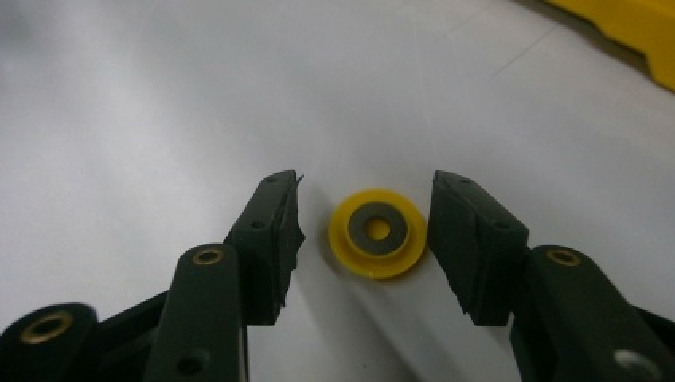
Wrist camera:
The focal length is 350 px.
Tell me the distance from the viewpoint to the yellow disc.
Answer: Around 108 mm
